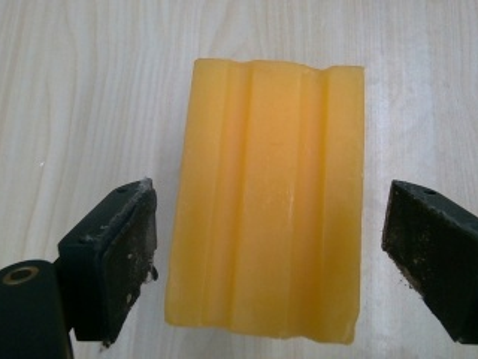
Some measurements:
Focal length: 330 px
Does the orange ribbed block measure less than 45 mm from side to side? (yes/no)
No
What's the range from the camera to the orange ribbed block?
118 mm, roughly.
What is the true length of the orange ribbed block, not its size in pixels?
close to 105 mm
